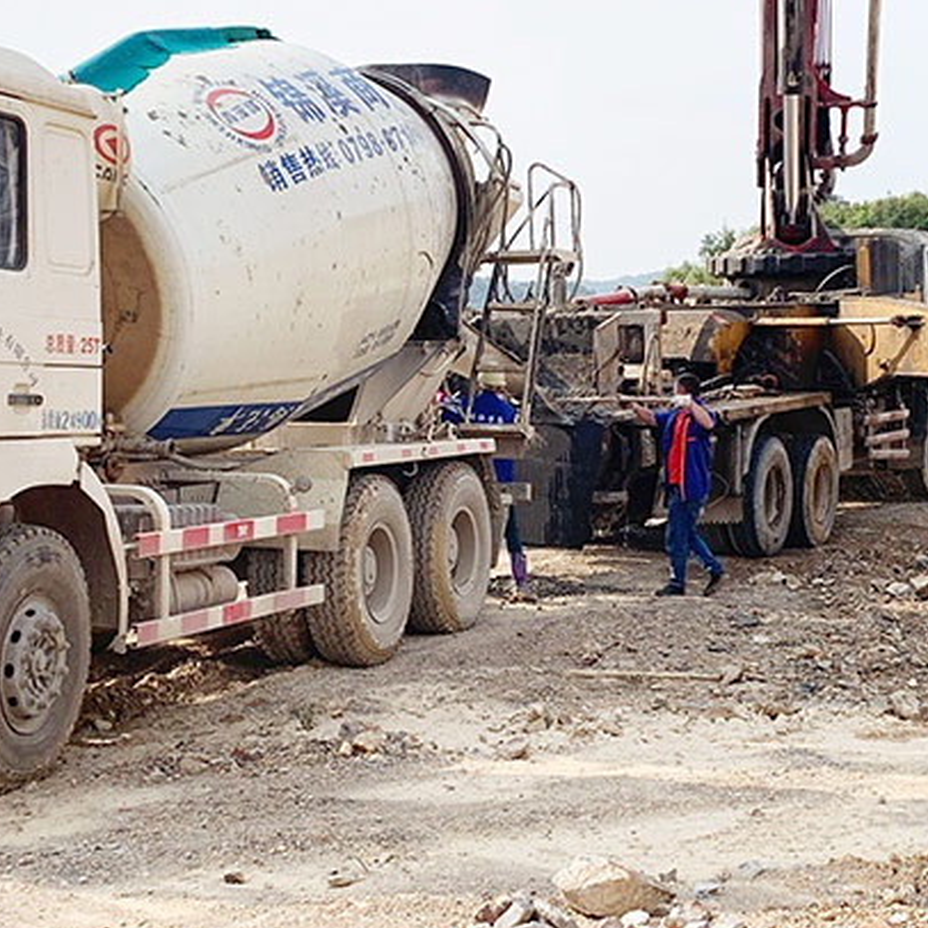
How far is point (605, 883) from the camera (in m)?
4.96
